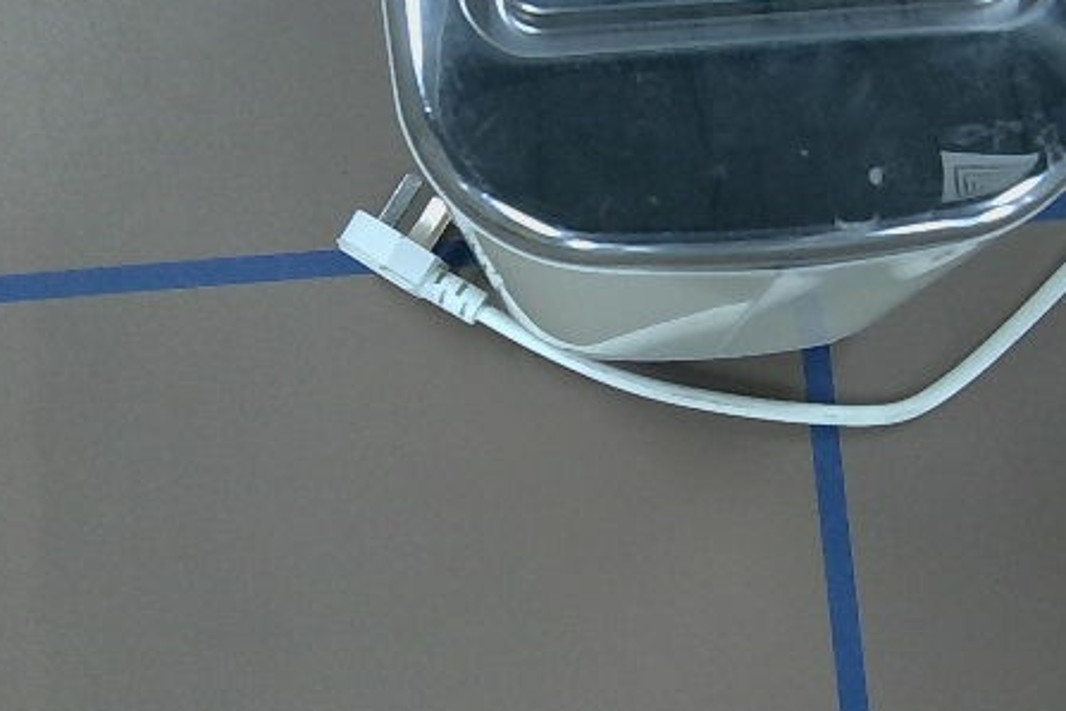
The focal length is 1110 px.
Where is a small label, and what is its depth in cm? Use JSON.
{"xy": [993, 168], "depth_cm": 22.0}
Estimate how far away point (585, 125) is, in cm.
22.1
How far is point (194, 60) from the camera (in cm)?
41.6
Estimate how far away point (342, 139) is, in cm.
41.2
